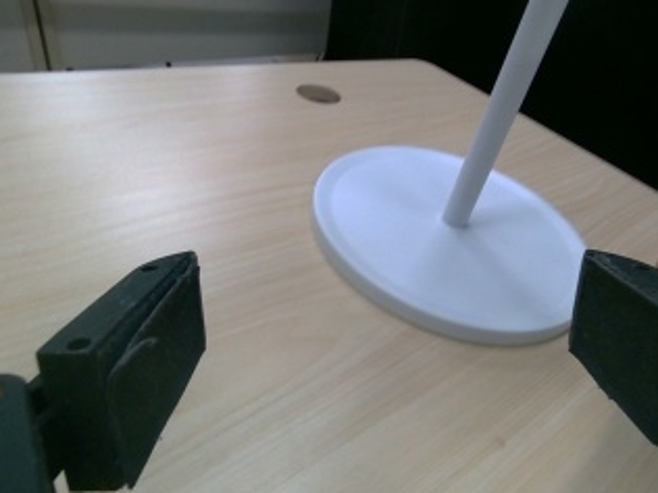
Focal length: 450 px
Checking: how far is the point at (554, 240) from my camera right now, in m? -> Around 0.334 m.
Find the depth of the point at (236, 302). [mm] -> The camera is 249 mm from the point at (236, 302).
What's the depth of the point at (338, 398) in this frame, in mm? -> Looks like 215 mm.
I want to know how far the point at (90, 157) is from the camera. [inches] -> 12.8 in, roughly.
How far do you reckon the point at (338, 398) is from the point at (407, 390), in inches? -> Estimated: 1.4 in.
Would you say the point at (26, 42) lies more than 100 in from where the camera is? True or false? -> false
